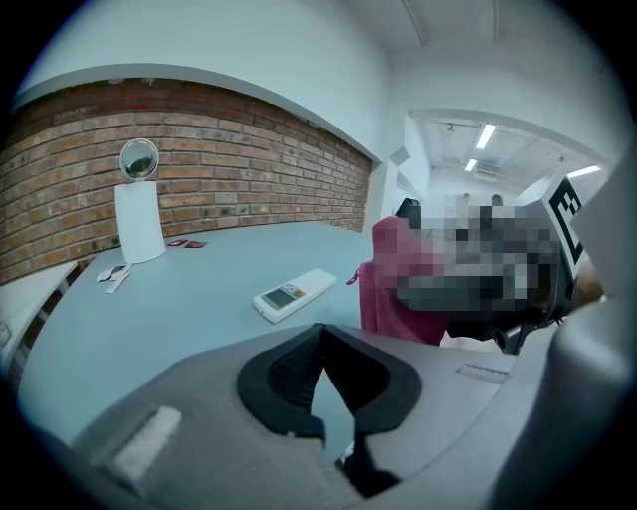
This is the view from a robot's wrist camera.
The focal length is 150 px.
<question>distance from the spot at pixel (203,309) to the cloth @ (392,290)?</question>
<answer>0.263 metres</answer>
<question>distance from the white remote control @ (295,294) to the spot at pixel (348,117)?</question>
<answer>1.228 metres</answer>
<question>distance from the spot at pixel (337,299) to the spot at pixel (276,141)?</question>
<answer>0.854 metres</answer>
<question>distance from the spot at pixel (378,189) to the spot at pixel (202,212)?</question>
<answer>1.597 metres</answer>
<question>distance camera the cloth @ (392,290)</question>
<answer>0.107 metres</answer>
